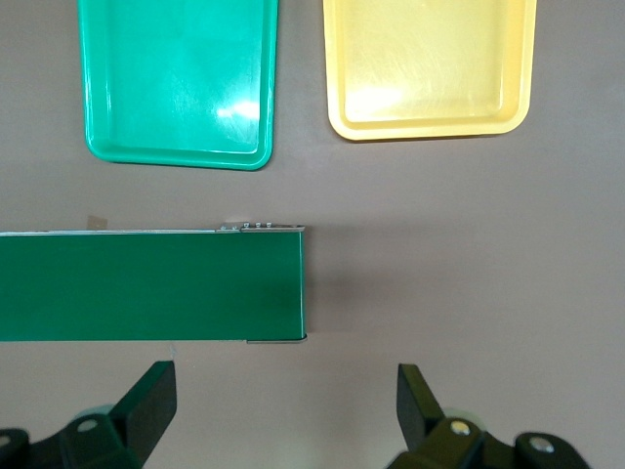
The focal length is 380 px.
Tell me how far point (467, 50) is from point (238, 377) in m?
0.588

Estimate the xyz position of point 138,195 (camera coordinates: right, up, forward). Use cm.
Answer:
(-25.8, 5.9, 54.8)

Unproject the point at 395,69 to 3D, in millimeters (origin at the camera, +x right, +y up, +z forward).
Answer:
(109, 226, 511)

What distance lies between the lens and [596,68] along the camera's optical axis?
0.510 m

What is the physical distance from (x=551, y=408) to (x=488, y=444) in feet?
2.147

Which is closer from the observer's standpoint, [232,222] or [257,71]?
[257,71]

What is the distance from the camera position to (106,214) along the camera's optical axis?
553 mm

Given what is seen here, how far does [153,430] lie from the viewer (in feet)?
0.426

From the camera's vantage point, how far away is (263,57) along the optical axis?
50.6 centimetres

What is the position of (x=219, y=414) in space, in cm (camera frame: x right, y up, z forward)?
(-15.8, -29.5, 62.0)

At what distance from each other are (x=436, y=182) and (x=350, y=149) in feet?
0.435

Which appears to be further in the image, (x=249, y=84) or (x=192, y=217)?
(x=192, y=217)

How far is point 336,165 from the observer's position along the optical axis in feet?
1.765

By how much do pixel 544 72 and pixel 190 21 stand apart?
19.06 inches

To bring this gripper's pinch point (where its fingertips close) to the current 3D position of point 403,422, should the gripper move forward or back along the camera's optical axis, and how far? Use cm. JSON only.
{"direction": "back", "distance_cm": 2.5}

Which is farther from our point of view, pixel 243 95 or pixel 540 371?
pixel 540 371

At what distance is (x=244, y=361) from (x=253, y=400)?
71mm

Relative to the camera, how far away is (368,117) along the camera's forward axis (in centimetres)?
52.4

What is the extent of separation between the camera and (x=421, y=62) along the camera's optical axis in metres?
0.509

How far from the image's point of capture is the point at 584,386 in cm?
60.4

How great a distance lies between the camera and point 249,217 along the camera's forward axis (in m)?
0.553

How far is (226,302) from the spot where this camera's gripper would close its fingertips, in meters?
0.358

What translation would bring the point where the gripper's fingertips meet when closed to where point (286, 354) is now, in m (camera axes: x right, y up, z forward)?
(-0.034, -0.127, 0.433)

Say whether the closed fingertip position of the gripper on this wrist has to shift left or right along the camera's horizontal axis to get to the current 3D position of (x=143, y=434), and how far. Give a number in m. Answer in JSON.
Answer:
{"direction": "left", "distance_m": 0.045}

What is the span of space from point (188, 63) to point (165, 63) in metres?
0.032
